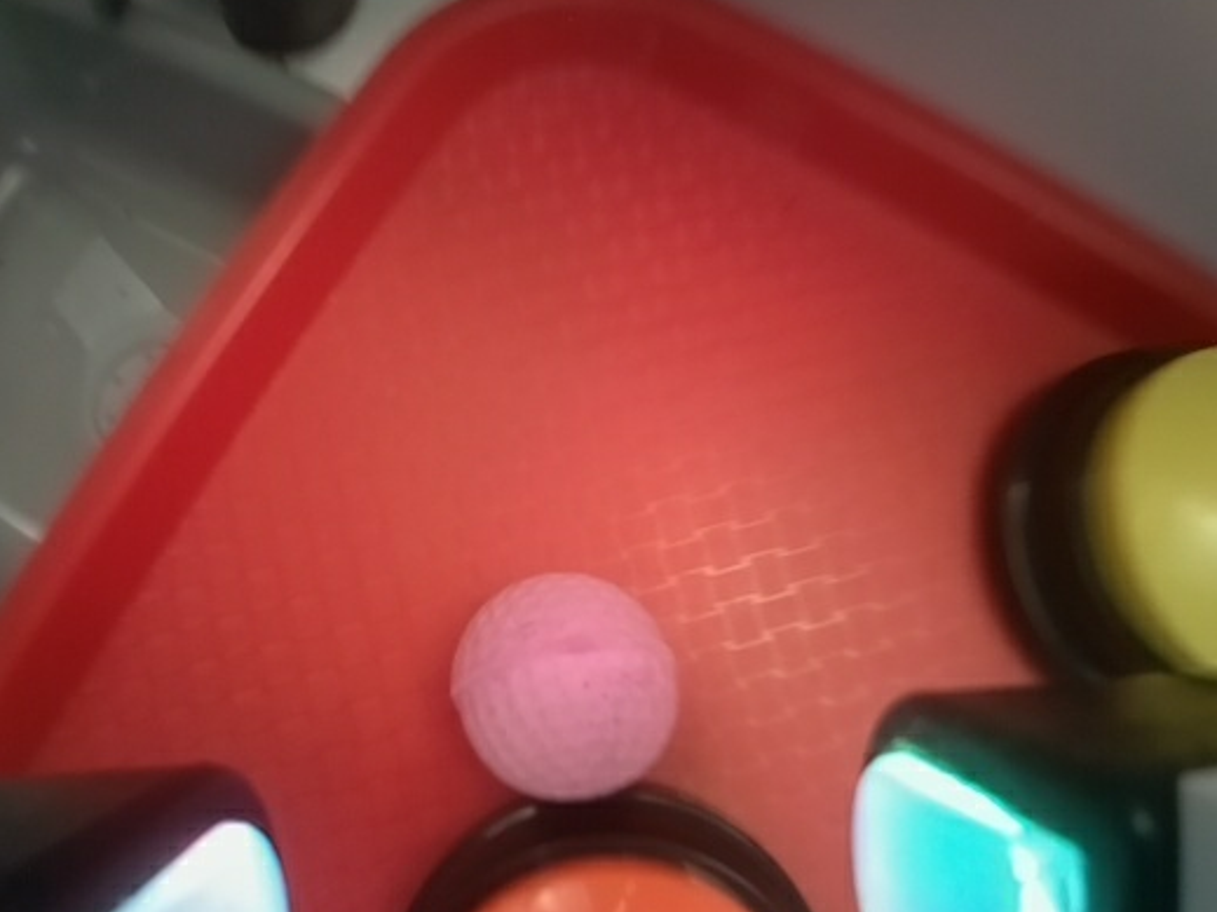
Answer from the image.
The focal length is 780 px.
Query: The pink ball at pixel 563,667 from the red tray at pixel 627,294, distance? [inches]
Result: 3.7
Query: I'm about to grab the pink ball at pixel 563,667. How wide is it? [inches]
Result: 1.5
Query: What distance separates the red tray at pixel 627,294 from the camera? [inches]
Result: 7.0
